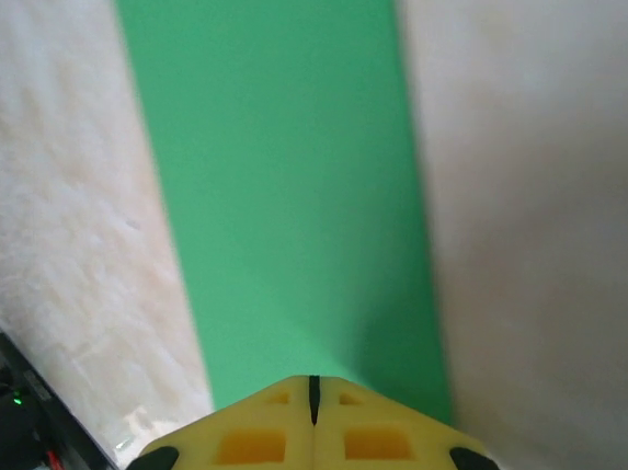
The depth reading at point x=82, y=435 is 0.29 meters.
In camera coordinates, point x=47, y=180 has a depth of 0.21 meters.
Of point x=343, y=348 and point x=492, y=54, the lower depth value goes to point x=492, y=54.
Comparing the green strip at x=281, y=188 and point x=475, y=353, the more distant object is the green strip at x=281, y=188.
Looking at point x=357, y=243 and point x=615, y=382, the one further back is point x=357, y=243.
